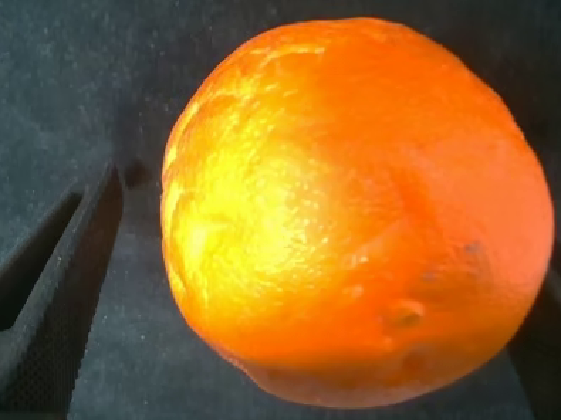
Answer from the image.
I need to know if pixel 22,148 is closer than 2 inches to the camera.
No

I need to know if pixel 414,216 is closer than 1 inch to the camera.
No

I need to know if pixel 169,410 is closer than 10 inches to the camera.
Yes

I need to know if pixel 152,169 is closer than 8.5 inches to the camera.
Yes

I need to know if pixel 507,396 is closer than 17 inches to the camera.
Yes

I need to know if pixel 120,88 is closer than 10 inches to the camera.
Yes

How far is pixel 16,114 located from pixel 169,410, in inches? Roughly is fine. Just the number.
5

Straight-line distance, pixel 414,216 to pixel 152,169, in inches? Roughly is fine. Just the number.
3

